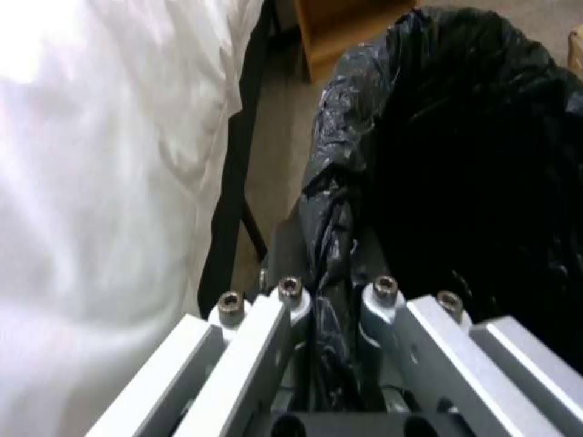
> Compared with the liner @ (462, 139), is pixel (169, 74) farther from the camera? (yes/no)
Yes.
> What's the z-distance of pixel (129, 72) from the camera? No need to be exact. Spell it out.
Twenty-one centimetres.
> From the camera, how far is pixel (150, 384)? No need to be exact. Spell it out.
Seven centimetres.
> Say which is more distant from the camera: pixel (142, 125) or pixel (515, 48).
Pixel (142, 125).
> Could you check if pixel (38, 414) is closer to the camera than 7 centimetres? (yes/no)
No.
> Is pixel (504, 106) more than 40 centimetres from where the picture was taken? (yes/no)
No.
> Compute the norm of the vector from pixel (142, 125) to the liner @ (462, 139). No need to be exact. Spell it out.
Twenty-two centimetres.
